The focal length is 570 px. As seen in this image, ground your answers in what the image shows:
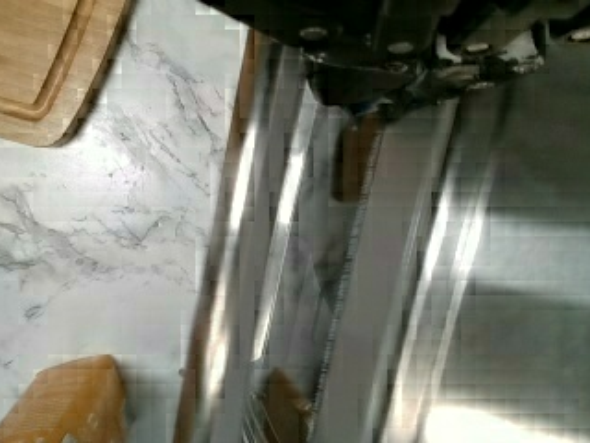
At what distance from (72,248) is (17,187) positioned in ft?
0.17

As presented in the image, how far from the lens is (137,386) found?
1.245 ft

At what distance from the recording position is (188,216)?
1.206ft

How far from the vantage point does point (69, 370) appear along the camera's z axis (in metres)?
0.35

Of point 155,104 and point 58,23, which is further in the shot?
point 155,104

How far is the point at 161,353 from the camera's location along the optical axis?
37.8 centimetres

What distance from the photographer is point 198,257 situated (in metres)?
0.37

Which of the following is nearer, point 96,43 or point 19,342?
point 96,43

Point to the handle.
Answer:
[240,229]

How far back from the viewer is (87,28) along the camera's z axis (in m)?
0.33

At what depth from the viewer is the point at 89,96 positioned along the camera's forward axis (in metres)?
0.34

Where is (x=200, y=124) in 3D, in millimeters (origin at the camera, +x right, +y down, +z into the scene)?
(-61, -62, 361)

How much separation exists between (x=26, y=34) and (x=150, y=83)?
0.07m

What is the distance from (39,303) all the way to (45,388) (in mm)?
59

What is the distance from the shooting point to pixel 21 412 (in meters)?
0.30

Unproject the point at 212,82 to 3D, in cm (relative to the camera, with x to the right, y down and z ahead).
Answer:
(-5.2, -8.9, 35.9)

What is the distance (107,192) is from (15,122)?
6.7cm
